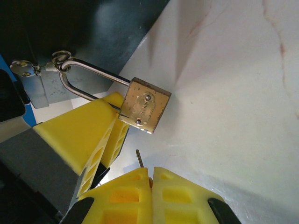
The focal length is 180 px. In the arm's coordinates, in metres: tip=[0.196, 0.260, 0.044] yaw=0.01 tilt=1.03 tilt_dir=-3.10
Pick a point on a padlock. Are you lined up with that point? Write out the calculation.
Padlock: at (144, 111)
Spot straight below the gripper: (200, 153)
Gap right in the image ≈ -0.029 m
Gap up in the image ≈ 0.022 m
Image right, in the arm's axes = (cos(yaw), sin(yaw)) = (cos(0.01), sin(0.01)) = (1.000, 0.010)
Image up, in the arm's axes = (-sin(yaw), cos(yaw)) = (-0.010, 1.000)
Move = gap right × image right + gap up × image up = -0.029 × (1.000, 0.010) + 0.022 × (-0.010, 1.000) = (-0.029, 0.022) m
New position = tip + move = (0.196, 0.260) + (-0.029, 0.022) = (0.167, 0.282) m
Length of the move = √((-0.029)² + 0.022²) = 0.036 m
Lined up (within 0.02 m)? 0.036 ≥ 0.02, so no
